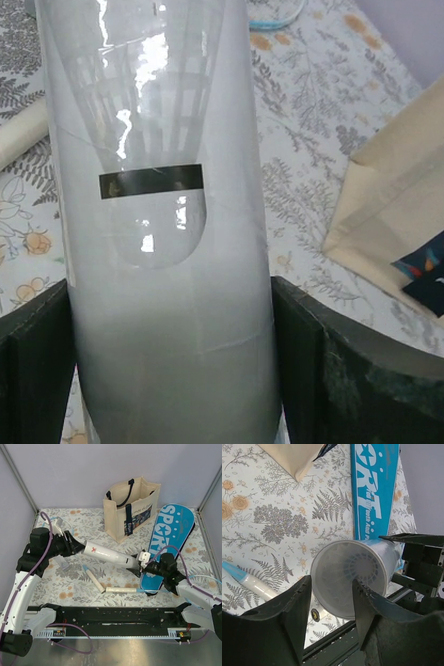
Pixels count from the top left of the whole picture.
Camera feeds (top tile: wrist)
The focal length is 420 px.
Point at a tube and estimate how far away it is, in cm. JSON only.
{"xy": [151, 379], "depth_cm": 10.4}
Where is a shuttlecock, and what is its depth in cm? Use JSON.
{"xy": [151, 176], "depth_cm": 10.2}
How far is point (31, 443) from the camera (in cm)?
9.5
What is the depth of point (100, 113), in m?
0.103
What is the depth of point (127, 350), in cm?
10.4
